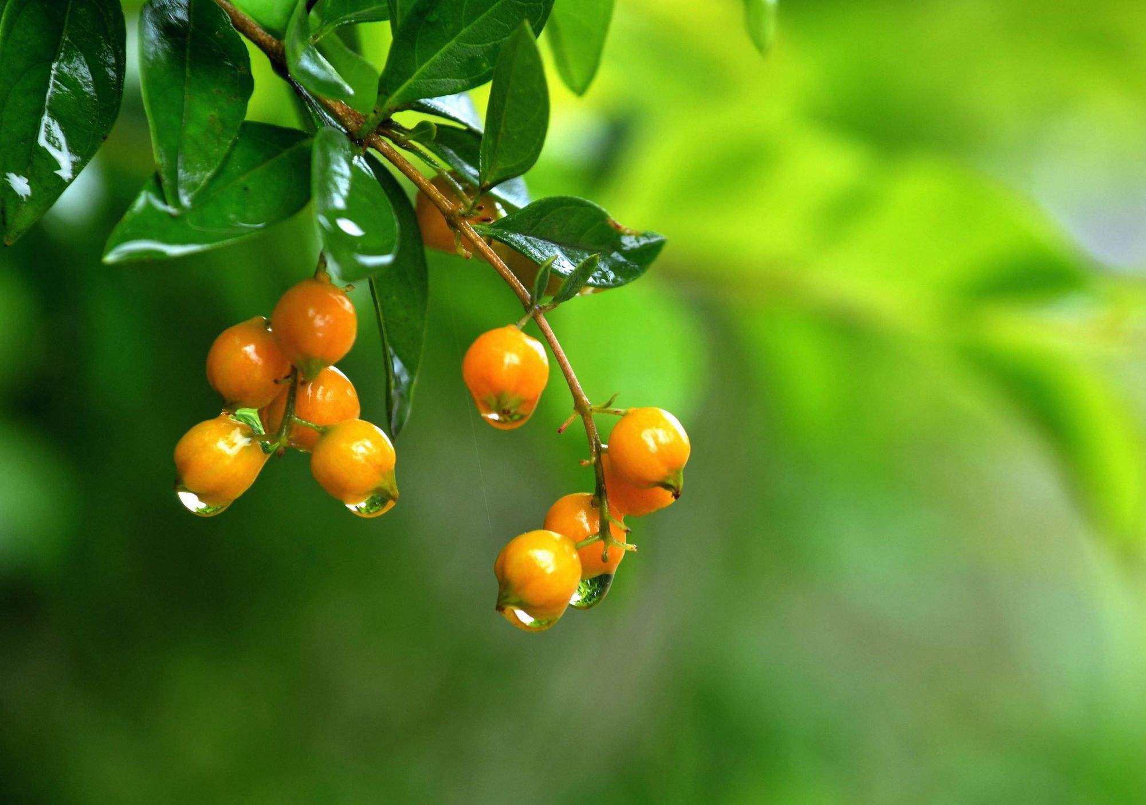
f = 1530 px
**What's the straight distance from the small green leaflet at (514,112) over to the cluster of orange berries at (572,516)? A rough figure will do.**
2 inches

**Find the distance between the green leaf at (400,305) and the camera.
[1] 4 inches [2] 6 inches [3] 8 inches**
3

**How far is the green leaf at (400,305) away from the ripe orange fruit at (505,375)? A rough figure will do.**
1 inch

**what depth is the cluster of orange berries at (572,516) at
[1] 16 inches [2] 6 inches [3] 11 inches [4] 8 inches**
4

